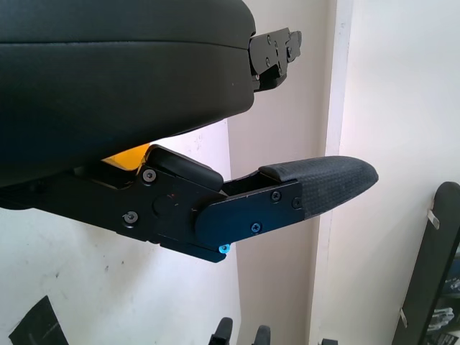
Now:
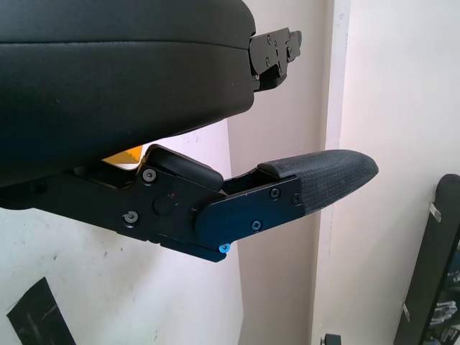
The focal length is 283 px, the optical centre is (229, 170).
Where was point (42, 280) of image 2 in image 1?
[44, 299]
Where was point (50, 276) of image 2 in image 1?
[52, 294]
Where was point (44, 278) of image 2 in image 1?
[46, 296]
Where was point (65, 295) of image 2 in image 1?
[67, 311]
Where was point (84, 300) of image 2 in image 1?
[86, 316]
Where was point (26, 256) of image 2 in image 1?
[29, 276]
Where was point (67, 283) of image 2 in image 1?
[69, 300]
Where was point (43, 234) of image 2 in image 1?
[45, 252]
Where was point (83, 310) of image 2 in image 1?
[85, 326]
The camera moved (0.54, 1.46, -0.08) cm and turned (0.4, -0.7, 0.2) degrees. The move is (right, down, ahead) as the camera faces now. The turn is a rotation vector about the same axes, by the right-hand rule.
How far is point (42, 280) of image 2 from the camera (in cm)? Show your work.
Same point in image 1: (44, 299)
Lens distortion: small
Without the rotation = (44, 299) rotated by (-0.4, 0.7, -0.2) degrees = (49, 301)
Shift in y = 301 - 280 = 21 px
Pixels from centre = 301 - 170 = 131 px
Depth = (focal length * move down - pixels from centre * move ahead) / shift = (283 * 1.46 - 131 * (-0.08)) / 21 = (413.18 - (-10.48)) / 21 = 423.66 / 21 = 20.2 cm
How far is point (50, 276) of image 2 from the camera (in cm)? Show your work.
Same point in image 1: (52, 294)
Lens distortion: small
Without the rotation = (52, 294) rotated by (-0.4, 0.7, -0.2) degrees = (57, 296)
Shift in y = 296 - 276 = 20 px
Pixels from centre = 296 - 170 = 126 px
Depth = (focal length * move down - pixels from centre * move ahead) / shift = (283 * 1.46 - 126 * (-0.08)) / 20 = (413.18 - (-10.08)) / 20 = 423.26 / 20 = 21.2 cm
